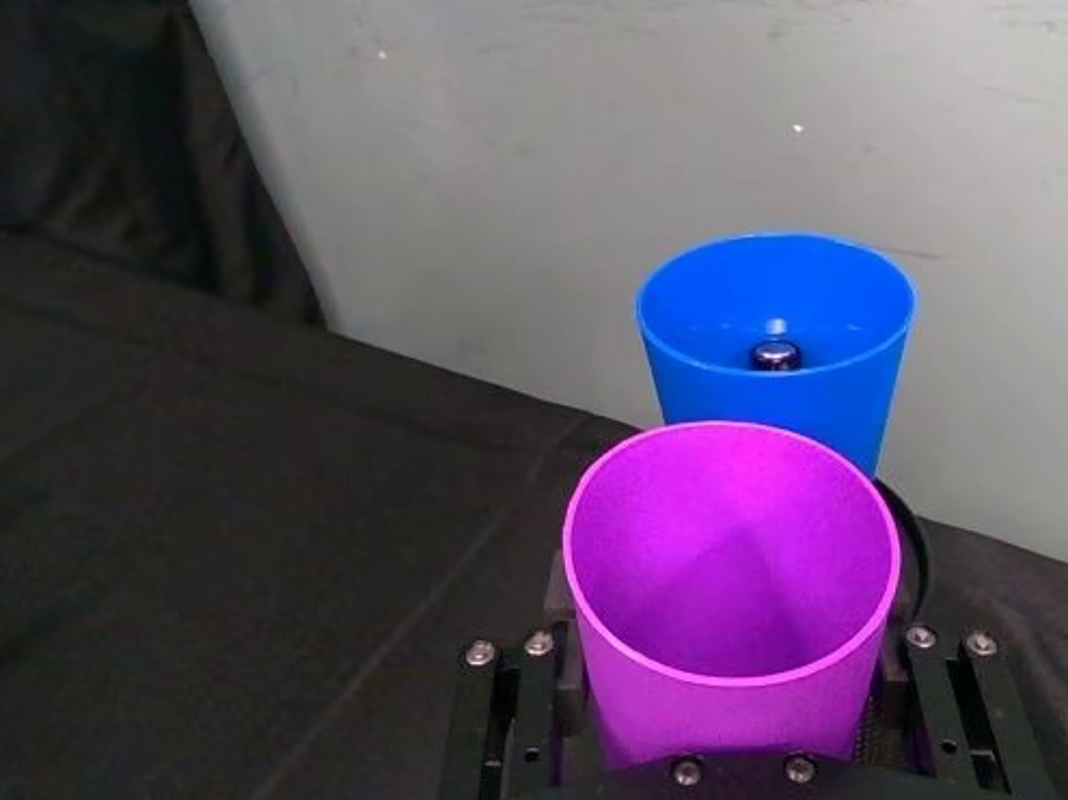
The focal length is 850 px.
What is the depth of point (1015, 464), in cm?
69.5
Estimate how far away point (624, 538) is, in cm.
15.0
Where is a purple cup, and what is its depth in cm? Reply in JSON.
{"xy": [732, 550], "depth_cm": 15.6}
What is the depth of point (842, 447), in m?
0.18
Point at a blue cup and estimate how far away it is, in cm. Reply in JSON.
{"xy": [827, 296], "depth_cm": 22.1}
